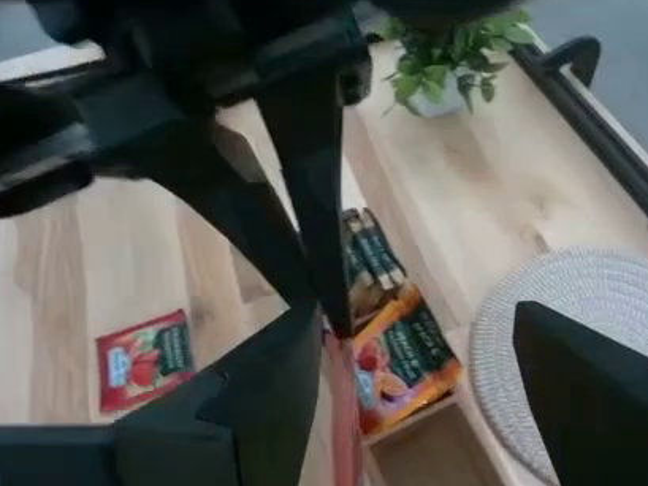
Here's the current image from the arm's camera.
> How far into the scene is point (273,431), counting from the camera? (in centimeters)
7.4 cm
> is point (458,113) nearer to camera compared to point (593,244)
No
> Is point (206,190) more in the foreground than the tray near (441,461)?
Yes
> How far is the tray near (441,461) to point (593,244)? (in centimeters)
22.5 cm
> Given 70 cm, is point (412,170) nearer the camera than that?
Yes
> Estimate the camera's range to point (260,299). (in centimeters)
44.2 cm
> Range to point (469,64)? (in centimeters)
45.1 cm
